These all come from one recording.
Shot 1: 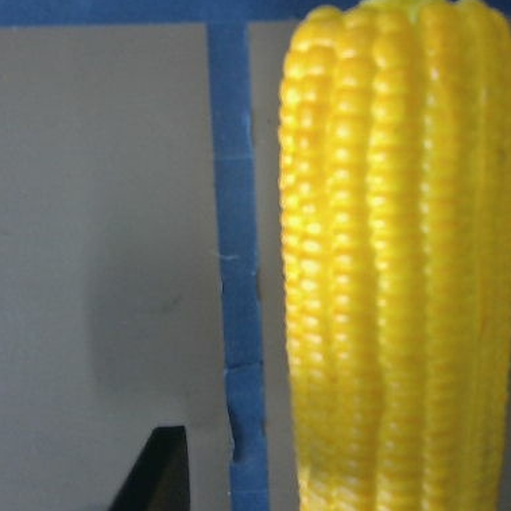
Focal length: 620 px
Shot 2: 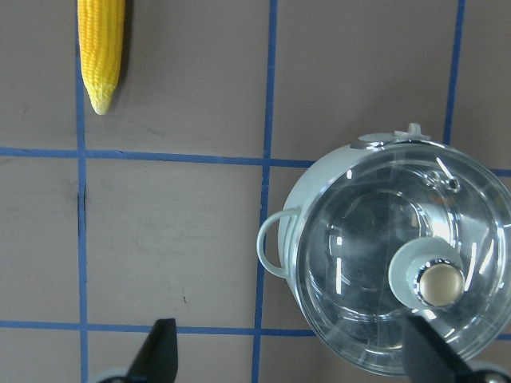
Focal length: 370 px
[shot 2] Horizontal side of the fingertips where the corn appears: left
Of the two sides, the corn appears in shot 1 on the right.
